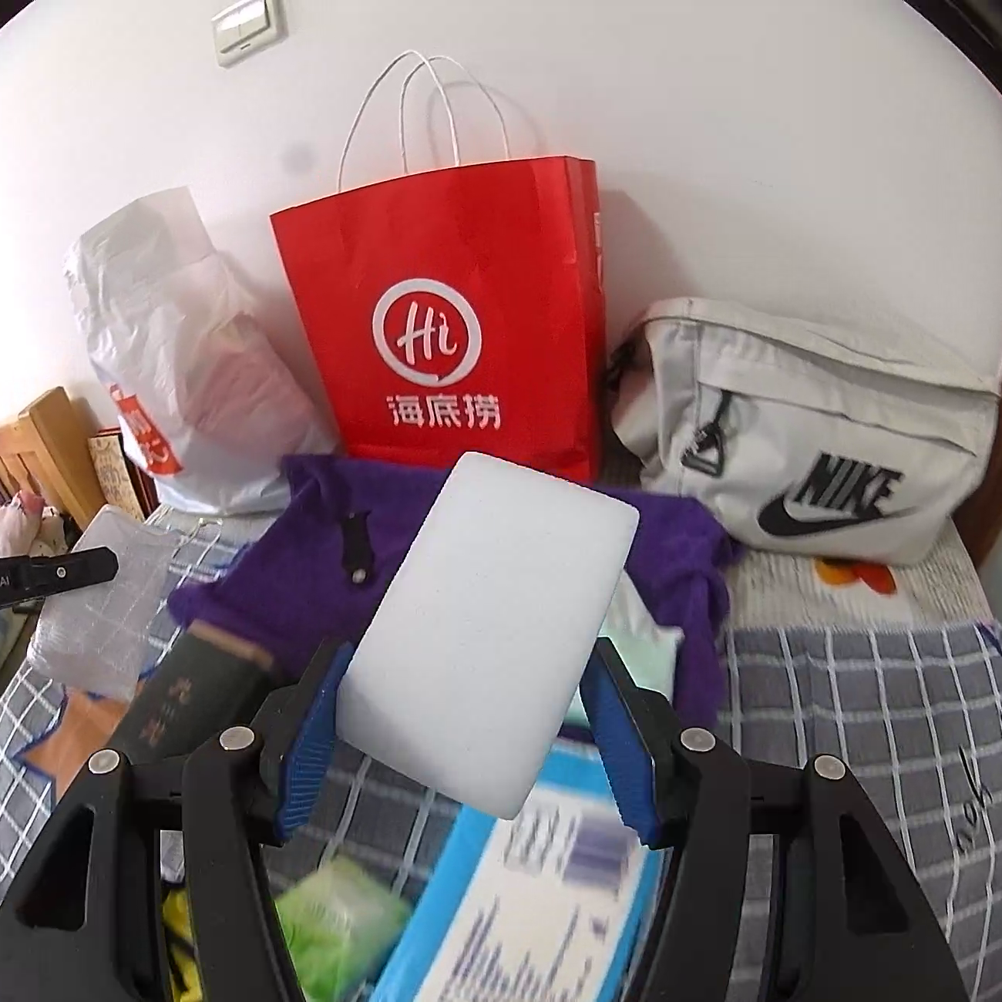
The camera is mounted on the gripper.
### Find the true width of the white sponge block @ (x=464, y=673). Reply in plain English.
4.8 centimetres wide.

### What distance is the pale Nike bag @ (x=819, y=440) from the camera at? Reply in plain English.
25.8 centimetres.

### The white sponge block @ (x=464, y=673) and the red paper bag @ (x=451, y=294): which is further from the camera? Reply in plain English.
The red paper bag, by depth.

